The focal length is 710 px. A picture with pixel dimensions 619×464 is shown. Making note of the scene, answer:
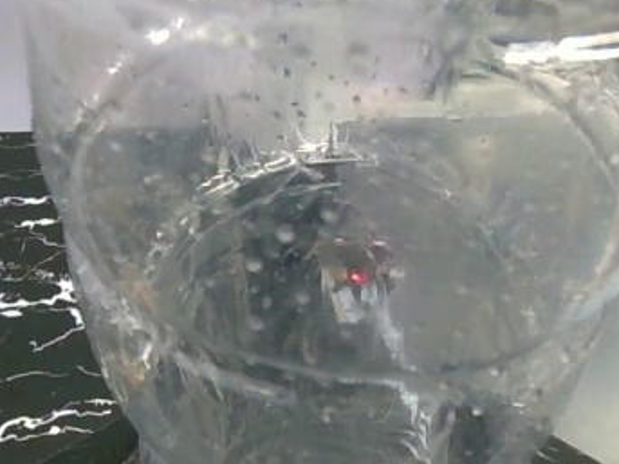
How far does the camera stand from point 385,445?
0.081 metres

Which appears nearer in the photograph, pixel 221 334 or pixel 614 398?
pixel 221 334

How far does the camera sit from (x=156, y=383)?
8.6cm

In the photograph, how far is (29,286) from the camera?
0.614 meters

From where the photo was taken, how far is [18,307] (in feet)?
1.946

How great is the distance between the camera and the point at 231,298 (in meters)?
0.079

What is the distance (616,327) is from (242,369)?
2.048 ft

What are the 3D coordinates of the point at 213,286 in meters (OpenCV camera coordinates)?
(-0.011, 0.006, 0.079)

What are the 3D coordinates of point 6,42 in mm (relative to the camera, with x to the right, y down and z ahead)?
(-318, -197, 775)

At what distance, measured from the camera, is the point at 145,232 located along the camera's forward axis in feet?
0.270

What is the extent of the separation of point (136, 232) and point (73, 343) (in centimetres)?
52.3

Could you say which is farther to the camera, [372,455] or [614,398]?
[614,398]

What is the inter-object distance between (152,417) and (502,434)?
4.4 cm

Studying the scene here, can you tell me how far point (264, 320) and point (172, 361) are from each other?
0.044 feet

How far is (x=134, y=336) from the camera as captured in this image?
3.36 inches

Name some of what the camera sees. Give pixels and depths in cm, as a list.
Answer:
- bottle [347, 273]: 7.6 cm

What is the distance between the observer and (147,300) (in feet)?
0.272
